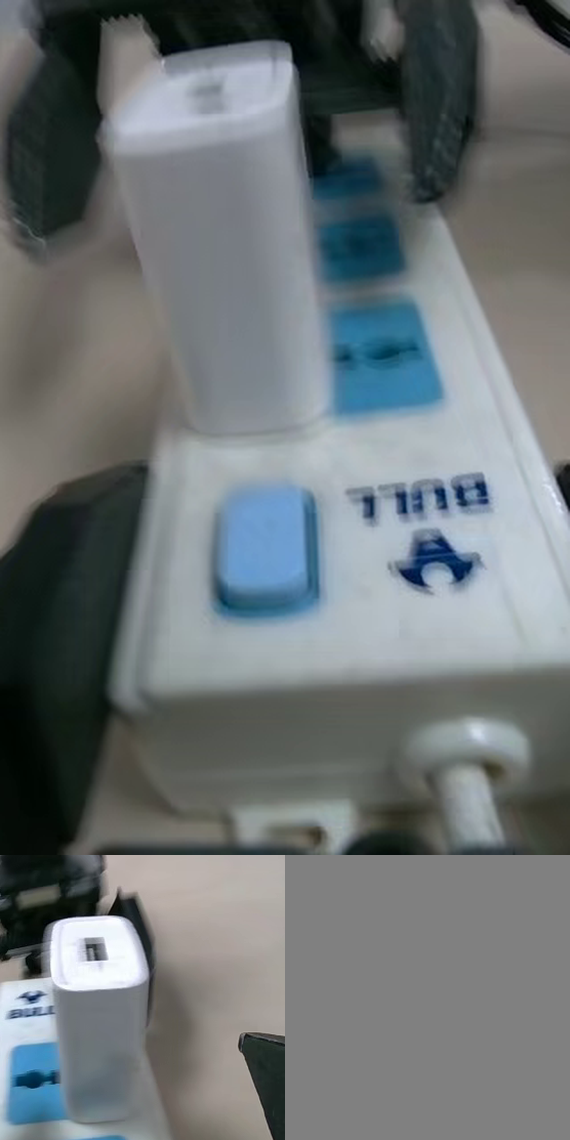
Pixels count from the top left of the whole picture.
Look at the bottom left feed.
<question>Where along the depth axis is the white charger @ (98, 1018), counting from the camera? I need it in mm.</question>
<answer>Roughly 99 mm.</answer>
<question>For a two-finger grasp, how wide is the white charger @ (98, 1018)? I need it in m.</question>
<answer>The white charger @ (98, 1018): about 0.02 m.</answer>
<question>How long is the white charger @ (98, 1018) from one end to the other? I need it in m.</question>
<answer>Around 0.06 m, longest side.</answer>
